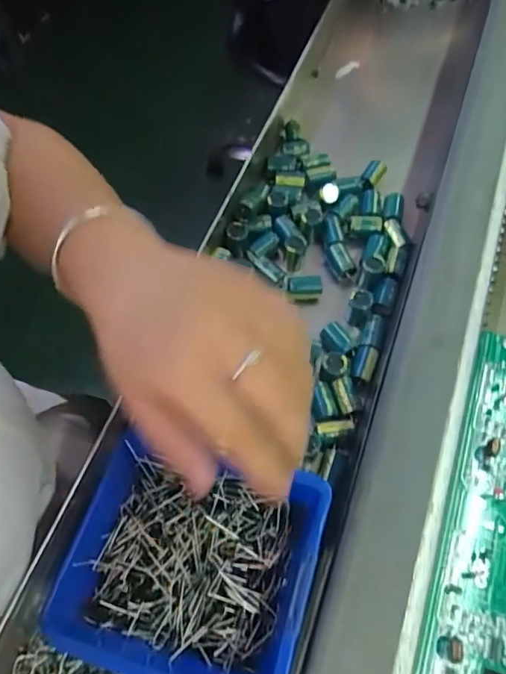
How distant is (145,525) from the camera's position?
29.7 cm

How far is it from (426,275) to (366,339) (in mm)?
62

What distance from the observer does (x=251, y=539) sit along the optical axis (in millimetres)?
291

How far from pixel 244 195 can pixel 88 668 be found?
0.35 meters

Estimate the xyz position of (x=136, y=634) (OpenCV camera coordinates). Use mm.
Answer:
(-65, 165, 270)

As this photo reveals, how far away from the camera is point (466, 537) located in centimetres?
27.7

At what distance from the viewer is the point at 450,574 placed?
267 millimetres

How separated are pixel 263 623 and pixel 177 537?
0.224 feet

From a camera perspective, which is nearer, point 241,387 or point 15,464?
point 241,387

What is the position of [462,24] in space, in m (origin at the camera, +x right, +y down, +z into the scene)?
(0.299, -0.446, 0.723)

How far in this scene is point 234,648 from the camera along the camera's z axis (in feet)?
0.89

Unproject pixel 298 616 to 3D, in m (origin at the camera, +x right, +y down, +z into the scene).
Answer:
(0.023, 0.140, 0.245)

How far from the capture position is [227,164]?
1.61 m

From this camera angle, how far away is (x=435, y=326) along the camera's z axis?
0.32 meters

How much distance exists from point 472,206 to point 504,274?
6.88 inches

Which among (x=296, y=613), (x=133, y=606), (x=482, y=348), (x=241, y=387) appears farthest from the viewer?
(x=482, y=348)

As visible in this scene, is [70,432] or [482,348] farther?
[70,432]

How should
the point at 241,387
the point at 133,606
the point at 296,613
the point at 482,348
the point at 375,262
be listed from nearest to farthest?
the point at 241,387, the point at 296,613, the point at 133,606, the point at 482,348, the point at 375,262

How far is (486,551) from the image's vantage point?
0.28 meters

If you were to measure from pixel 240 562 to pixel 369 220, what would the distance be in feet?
0.97

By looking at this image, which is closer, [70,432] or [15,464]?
[15,464]

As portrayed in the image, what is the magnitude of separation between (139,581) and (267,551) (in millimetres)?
75

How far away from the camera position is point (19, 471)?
27.3 cm
